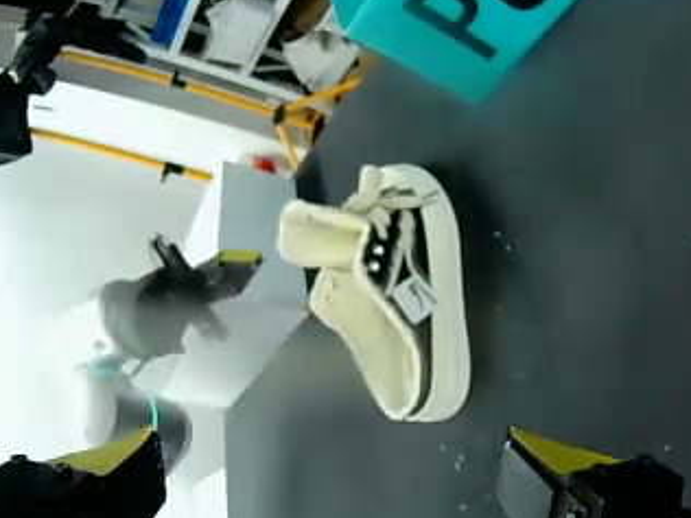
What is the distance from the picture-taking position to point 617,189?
0.28 meters

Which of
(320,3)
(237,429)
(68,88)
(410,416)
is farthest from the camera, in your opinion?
(320,3)

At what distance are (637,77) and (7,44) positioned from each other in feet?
9.53

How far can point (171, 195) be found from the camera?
7.292ft

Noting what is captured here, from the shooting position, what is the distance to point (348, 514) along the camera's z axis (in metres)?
0.46

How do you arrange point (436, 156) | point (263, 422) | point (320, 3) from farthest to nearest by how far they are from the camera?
point (320, 3), point (263, 422), point (436, 156)

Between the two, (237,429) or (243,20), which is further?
(243,20)

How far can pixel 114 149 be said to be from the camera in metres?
1.60

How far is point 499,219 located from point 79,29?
230.7 centimetres

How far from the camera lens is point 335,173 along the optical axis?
68.7 cm

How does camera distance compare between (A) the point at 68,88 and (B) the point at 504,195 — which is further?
(A) the point at 68,88

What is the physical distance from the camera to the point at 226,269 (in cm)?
46.5

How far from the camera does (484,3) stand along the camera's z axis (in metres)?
0.34

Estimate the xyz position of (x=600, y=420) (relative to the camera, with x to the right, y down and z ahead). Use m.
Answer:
(0.164, 0.102, 0.251)

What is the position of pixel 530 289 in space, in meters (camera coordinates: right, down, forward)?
(0.140, 0.022, 0.331)

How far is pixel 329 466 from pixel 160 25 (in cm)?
245.9

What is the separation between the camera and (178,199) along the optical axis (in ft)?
7.32

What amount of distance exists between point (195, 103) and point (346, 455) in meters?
2.34

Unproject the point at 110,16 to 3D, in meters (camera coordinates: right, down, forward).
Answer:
(-1.301, -1.377, 2.087)

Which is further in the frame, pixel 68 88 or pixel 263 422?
pixel 68 88

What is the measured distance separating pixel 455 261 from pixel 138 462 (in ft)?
1.14

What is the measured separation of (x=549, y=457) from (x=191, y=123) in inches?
101.71

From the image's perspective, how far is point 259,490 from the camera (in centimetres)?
67.9
